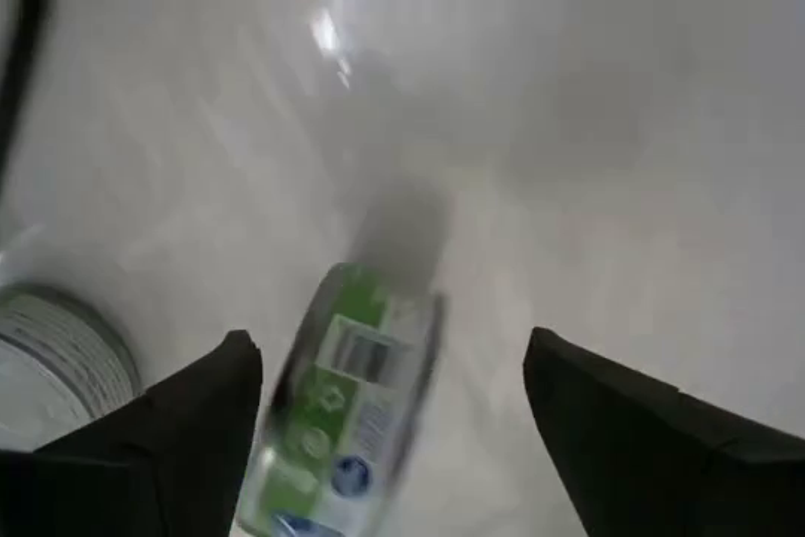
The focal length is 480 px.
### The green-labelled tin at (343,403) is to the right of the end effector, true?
no

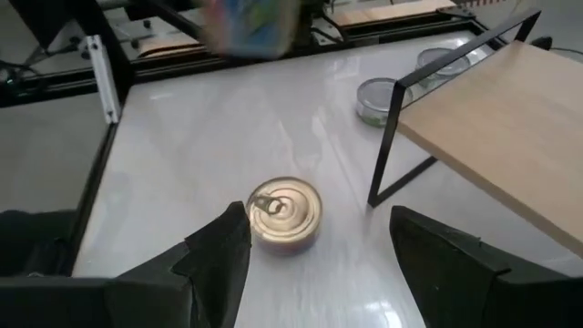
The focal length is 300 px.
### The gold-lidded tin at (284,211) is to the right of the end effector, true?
no

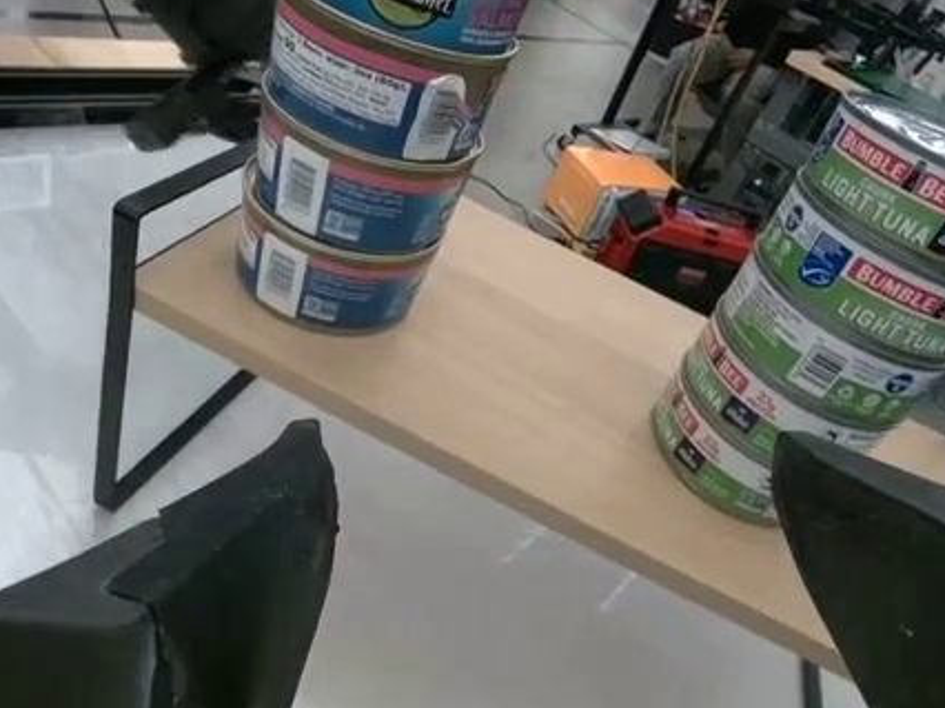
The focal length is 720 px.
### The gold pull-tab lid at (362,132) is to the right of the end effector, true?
no

